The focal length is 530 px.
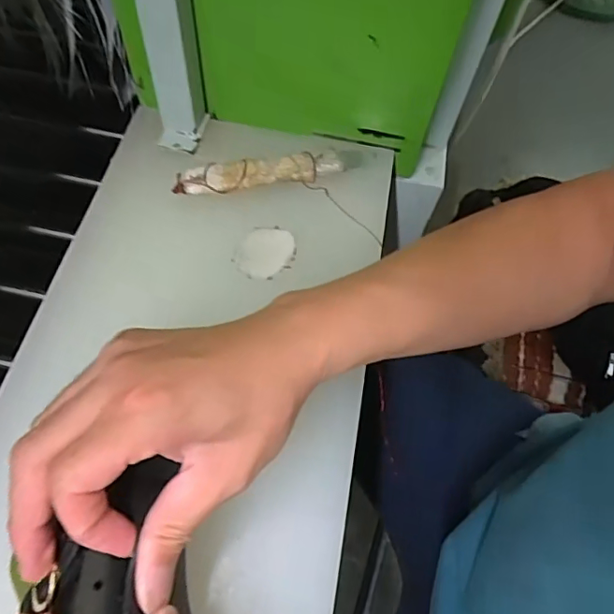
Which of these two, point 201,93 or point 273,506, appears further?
point 201,93

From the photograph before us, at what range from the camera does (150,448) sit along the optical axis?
8.71 inches

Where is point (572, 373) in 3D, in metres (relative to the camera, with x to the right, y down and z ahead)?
(0.310, 0.078, 0.615)

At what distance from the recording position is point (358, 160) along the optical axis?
452mm

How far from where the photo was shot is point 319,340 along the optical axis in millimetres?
266

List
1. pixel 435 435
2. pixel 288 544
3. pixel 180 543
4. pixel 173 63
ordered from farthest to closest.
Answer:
pixel 435 435
pixel 173 63
pixel 288 544
pixel 180 543

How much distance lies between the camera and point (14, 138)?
550mm

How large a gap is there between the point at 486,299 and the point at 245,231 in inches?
7.70

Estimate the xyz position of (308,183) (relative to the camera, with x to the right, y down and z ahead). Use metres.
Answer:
(0.001, -0.103, 0.441)

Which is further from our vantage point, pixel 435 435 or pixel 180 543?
pixel 435 435

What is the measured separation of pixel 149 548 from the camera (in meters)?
0.238

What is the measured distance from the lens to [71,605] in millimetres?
231

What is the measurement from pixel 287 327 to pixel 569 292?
18.4 cm

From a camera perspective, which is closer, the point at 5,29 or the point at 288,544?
the point at 288,544

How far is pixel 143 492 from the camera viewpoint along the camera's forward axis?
0.833 ft

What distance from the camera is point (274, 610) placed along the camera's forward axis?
30.3 centimetres

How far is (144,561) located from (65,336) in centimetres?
22.4

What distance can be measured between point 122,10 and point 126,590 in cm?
39.7

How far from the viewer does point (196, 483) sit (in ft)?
0.796

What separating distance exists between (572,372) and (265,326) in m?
0.483

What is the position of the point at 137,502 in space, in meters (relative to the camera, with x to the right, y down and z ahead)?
(-0.081, 0.093, 0.252)

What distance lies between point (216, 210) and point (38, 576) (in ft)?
0.909

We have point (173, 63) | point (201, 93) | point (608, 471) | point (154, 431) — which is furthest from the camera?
point (201, 93)
